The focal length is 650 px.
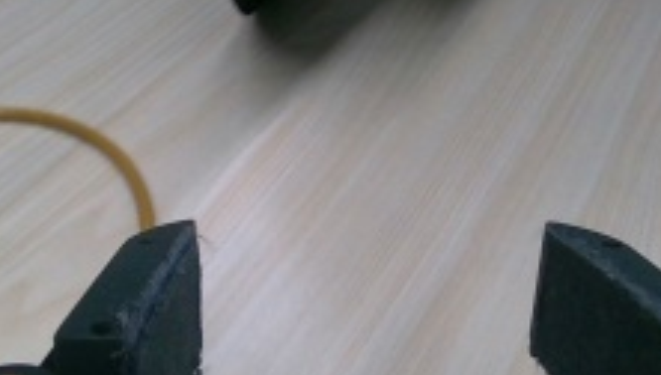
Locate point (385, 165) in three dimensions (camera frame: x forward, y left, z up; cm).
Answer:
(25.1, -2.1, 0.8)

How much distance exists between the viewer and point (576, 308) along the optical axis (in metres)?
0.091

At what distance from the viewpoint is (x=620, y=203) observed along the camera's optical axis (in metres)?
0.238

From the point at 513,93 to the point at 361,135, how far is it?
70 millimetres

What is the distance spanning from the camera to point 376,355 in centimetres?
19.7

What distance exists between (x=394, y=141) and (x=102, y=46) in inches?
5.77

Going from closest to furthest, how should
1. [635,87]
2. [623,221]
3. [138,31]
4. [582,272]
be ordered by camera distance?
[582,272], [623,221], [635,87], [138,31]

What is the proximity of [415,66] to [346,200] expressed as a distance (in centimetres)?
8.4

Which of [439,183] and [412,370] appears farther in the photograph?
[439,183]

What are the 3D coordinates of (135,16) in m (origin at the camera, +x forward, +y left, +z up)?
(0.319, 0.096, 0.083)

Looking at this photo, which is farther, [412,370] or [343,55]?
[343,55]

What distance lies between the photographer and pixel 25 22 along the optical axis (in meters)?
0.317

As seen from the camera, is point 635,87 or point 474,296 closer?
point 474,296

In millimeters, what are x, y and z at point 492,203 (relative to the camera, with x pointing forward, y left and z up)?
(238, -59, -6)

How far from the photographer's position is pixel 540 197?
0.789 feet

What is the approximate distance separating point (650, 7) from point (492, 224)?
16.7 cm

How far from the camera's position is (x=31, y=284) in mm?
213

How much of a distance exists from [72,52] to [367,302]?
18.8cm

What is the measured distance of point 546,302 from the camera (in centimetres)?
10.1

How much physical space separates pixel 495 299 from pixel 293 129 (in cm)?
10.6

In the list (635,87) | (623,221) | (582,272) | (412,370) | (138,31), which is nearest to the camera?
(582,272)

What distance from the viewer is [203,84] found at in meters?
0.284

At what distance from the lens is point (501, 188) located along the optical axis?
24.3 centimetres
